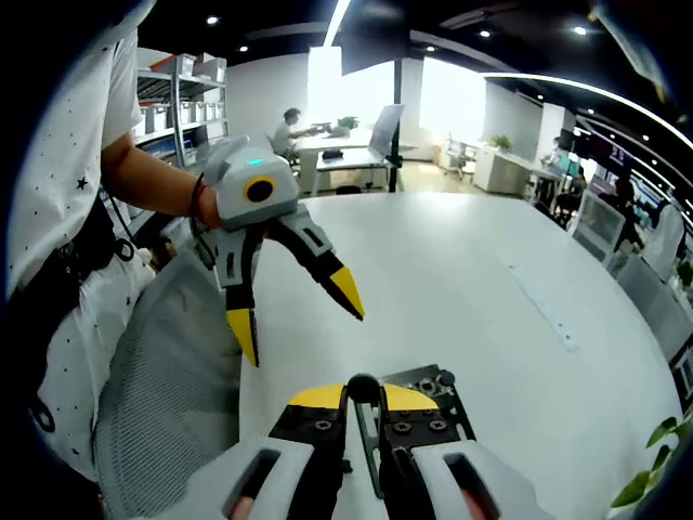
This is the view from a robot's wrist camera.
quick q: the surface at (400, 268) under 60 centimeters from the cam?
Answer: Yes.
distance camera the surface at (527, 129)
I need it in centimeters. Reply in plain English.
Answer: The surface at (527, 129) lies at roughly 343.1 centimeters from the camera.
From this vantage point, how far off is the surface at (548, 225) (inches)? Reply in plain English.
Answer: The surface at (548, 225) has a depth from the camera of 29.0 inches.
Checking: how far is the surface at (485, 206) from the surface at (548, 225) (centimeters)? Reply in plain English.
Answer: Going straight from the surface at (485, 206) to the surface at (548, 225) covers 33.3 centimeters.
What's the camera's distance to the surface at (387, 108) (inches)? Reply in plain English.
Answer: The distance from the camera to the surface at (387, 108) is 32.8 inches.
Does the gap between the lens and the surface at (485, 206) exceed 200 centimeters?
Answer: No.
